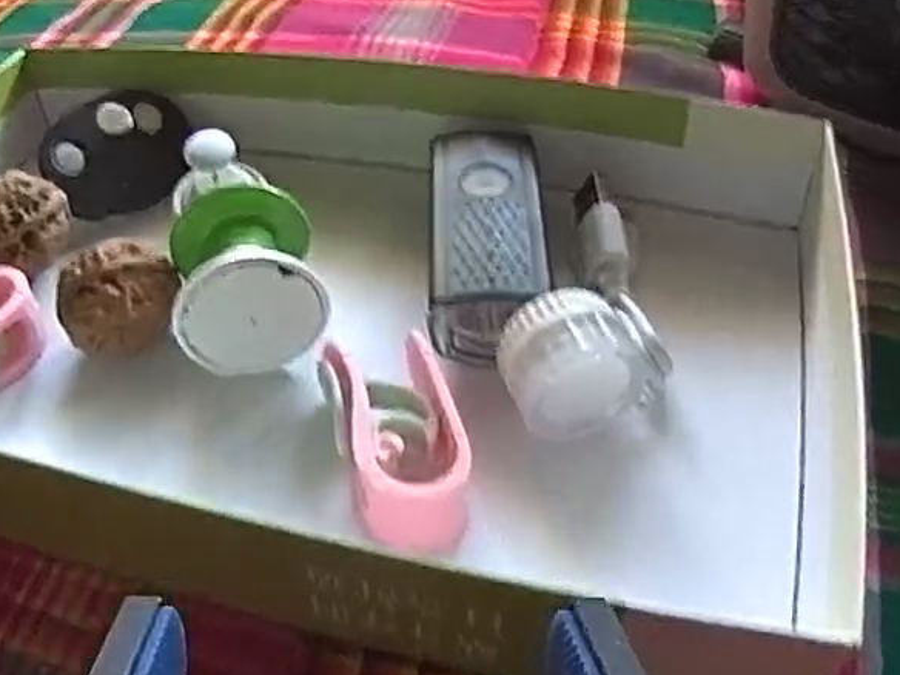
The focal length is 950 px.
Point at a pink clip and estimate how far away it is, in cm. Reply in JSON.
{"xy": [410, 452], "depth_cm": 18.4}
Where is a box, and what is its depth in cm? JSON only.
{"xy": [718, 515], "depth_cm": 17.8}
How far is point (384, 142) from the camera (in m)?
0.259
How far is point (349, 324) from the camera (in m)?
0.224
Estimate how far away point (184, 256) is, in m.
0.217
